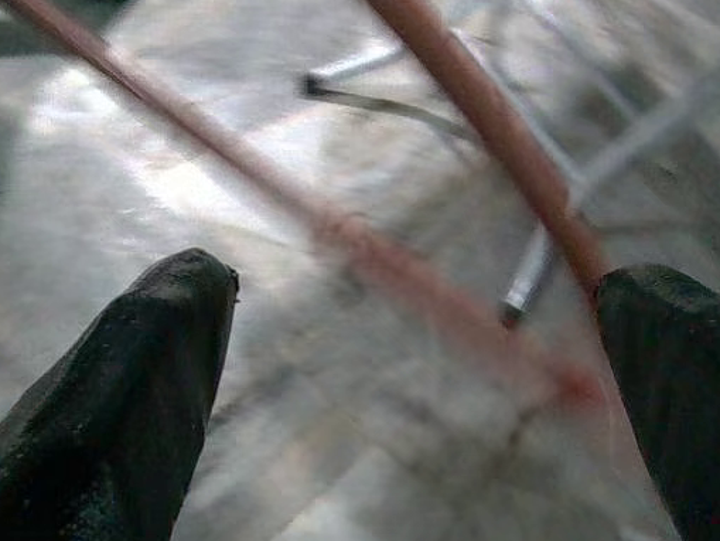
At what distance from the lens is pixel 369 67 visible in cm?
90.9

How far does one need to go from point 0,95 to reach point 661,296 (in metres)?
0.96

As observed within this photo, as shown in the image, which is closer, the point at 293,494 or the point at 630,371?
the point at 630,371

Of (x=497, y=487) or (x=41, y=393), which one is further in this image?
(x=497, y=487)

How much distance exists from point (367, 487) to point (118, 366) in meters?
0.72

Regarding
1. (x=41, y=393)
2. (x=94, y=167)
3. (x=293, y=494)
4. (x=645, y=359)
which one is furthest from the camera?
(x=94, y=167)

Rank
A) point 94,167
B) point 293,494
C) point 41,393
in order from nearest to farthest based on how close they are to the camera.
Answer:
point 41,393 → point 293,494 → point 94,167

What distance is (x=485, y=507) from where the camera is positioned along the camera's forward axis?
2.555 feet

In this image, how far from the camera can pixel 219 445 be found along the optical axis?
0.69 meters

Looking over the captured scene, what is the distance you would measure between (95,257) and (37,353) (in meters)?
0.14

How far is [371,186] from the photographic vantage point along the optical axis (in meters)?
0.89

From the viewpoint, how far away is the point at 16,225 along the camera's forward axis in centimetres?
76.0

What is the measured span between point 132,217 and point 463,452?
0.55 meters

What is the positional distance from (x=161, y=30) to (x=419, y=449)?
0.73 m

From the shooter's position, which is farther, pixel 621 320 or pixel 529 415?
pixel 529 415

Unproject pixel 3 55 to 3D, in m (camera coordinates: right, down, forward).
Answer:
(-0.513, -0.309, 0.837)

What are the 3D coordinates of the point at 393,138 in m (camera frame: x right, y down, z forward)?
(0.056, -0.216, 0.943)

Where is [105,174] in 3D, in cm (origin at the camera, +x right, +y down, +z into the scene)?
(-34.9, -13.1, 79.5)

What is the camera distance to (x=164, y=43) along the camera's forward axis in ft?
2.90

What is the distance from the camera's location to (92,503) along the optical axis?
61mm

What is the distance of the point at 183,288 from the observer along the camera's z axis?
0.263 feet

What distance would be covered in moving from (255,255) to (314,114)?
0.872ft

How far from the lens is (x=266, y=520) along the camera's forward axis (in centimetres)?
67.7
